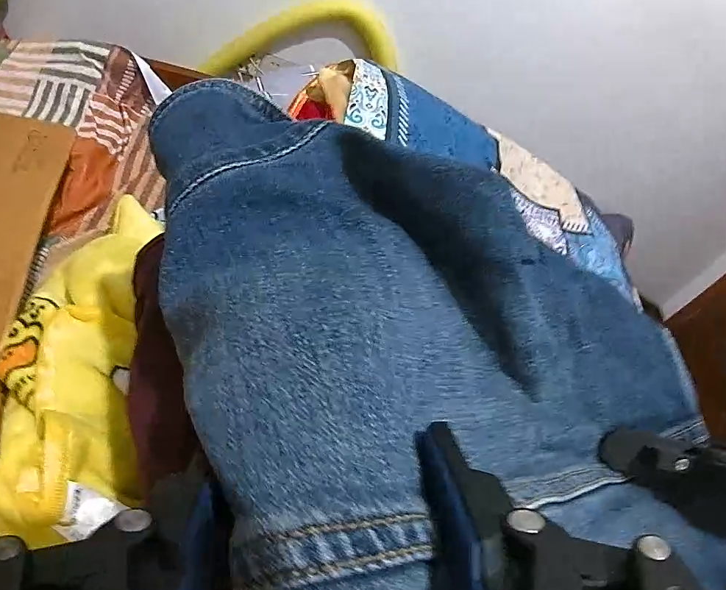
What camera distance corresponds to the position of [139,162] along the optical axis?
1.790ft

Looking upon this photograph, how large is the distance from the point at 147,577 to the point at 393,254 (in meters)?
0.12

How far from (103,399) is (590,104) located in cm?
153.9

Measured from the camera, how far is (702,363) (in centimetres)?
176.5

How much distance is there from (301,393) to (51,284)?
0.35 m

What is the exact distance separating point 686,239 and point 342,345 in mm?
2237

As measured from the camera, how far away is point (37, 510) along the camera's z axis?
17.9cm

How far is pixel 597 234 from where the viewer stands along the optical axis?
71.4cm

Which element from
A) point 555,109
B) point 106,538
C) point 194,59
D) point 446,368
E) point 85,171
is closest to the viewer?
point 106,538

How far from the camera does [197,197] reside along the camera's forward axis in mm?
149

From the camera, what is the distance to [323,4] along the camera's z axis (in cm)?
103.6

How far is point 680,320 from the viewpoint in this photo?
1974 millimetres

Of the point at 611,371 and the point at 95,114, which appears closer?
the point at 611,371

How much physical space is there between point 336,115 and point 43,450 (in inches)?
15.59

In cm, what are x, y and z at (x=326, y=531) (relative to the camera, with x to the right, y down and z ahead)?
(-0.6, 4.5, 7.7)

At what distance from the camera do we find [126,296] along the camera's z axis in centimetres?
32.4

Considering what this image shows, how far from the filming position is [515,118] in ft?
4.37

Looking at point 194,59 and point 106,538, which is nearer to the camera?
point 106,538

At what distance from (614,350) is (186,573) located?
19.3cm

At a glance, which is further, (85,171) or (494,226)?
(85,171)

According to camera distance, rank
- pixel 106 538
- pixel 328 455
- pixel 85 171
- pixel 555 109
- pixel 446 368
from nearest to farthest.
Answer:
pixel 106 538 → pixel 328 455 → pixel 446 368 → pixel 85 171 → pixel 555 109

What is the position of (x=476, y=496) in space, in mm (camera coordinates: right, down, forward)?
(23, 38, 79)

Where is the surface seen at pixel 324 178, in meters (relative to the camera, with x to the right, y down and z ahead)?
(-0.014, -0.043, 0.161)
